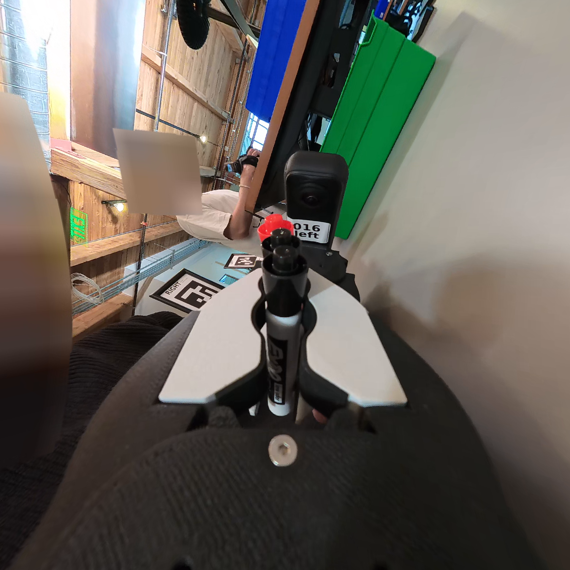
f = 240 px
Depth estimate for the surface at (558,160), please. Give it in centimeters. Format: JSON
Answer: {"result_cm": 10.2}
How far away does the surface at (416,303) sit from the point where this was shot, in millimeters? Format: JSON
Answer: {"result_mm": 161}
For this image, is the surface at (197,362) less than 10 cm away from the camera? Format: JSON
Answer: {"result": true}
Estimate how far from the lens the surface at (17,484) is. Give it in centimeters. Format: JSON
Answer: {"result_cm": 18.4}
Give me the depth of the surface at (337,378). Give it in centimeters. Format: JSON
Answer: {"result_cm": 7.0}
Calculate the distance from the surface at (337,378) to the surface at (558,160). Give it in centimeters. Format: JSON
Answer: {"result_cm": 13.3}
